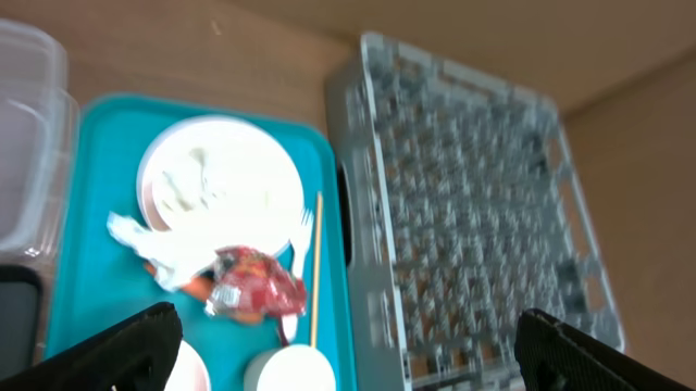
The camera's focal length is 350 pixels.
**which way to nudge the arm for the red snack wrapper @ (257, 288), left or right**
Left for the red snack wrapper @ (257, 288).

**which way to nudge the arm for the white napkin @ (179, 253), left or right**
Left for the white napkin @ (179, 253).

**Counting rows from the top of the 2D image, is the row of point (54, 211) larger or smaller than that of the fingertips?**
The row number is smaller for point (54, 211).

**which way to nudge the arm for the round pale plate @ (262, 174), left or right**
Left for the round pale plate @ (262, 174).

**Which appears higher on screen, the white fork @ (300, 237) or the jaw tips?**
The white fork @ (300, 237) is higher in the camera image.

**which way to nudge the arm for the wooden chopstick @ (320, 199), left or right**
Left for the wooden chopstick @ (320, 199).

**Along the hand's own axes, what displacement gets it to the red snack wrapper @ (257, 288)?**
It's 9.6cm left, 17.8cm down and 22.0cm forward.

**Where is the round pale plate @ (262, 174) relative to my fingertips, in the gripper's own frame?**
It's 11.0cm left, 10.1cm down and 34.7cm forward.

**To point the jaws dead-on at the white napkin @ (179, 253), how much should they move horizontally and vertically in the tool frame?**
Aligning the claw with the white napkin @ (179, 253) in the gripper's own frame takes 15.4cm left and 11.7cm down.

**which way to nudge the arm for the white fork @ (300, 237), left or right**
Left for the white fork @ (300, 237).

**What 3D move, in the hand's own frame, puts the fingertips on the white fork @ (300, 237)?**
The fingertips will meet the white fork @ (300, 237) after a gripper-frame move of 6.2cm left, 17.7cm down and 31.7cm forward.

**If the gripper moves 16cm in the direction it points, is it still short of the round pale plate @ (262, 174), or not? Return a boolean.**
true

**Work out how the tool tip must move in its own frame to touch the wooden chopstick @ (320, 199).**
The gripper should go 4.0cm left, 14.8cm down and 36.9cm forward.

